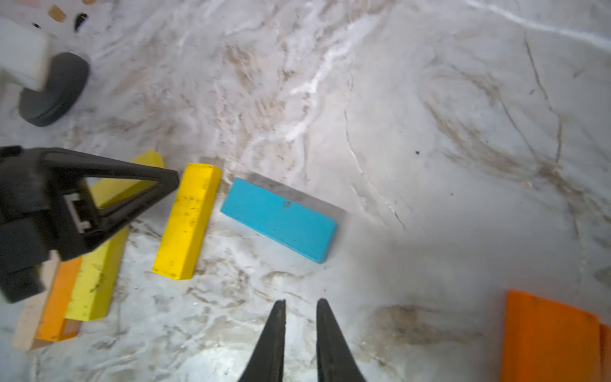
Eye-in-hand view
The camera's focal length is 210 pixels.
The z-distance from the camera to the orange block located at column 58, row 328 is 18.1 centimeters.
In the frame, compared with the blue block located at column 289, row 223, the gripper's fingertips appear lower.
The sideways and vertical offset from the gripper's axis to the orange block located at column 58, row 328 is 20.7 centimeters left and 9.1 centimeters down.
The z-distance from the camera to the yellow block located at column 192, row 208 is 17.8 centimeters.
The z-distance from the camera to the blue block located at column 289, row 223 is 15.2 centimeters.
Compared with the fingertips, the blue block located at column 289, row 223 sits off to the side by 0.9 centimeters left.
